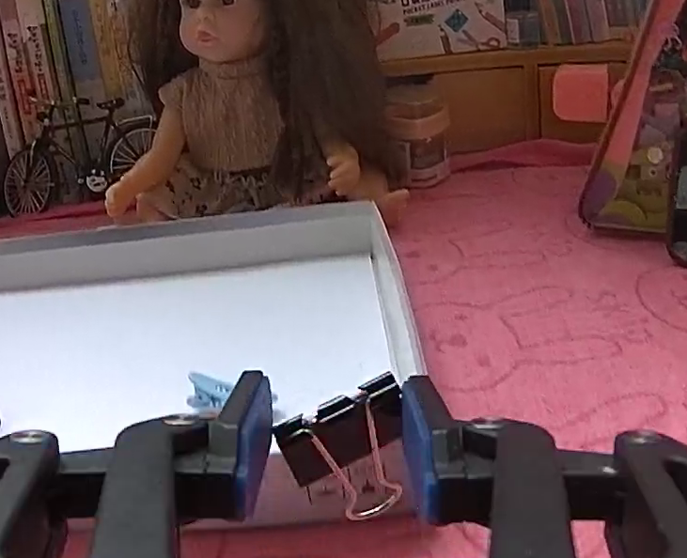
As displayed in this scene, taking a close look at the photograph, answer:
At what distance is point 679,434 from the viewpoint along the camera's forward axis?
0.824ft

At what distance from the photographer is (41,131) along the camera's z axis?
566 mm

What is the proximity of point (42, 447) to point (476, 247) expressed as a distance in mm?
366

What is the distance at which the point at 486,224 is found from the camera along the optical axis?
46.1 centimetres

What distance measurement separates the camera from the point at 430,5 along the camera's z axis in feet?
1.76

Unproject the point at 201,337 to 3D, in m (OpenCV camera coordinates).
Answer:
(-0.074, 0.031, 0.360)

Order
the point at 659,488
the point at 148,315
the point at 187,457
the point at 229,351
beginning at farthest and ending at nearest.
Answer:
1. the point at 148,315
2. the point at 229,351
3. the point at 187,457
4. the point at 659,488

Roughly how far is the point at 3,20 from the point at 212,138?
243 millimetres

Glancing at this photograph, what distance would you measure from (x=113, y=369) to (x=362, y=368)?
0.12 meters

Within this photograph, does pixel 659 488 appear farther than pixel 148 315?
No

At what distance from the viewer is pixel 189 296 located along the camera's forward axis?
402 millimetres

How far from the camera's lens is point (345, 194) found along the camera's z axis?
484mm

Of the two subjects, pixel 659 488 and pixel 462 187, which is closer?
pixel 659 488

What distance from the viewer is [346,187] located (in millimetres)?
453

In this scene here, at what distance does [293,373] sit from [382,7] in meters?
0.34

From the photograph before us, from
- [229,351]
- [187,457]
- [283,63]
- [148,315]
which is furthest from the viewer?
[283,63]

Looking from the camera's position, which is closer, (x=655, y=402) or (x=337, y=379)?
(x=655, y=402)

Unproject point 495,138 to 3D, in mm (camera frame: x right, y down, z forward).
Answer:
(129, -117, 573)

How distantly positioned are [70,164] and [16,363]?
27.8cm

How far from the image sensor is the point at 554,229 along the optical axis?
44.0cm

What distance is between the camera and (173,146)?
50.1cm

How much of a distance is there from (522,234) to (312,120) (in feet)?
0.53

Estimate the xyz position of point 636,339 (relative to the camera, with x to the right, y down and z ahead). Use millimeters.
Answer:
(140, 31, 316)
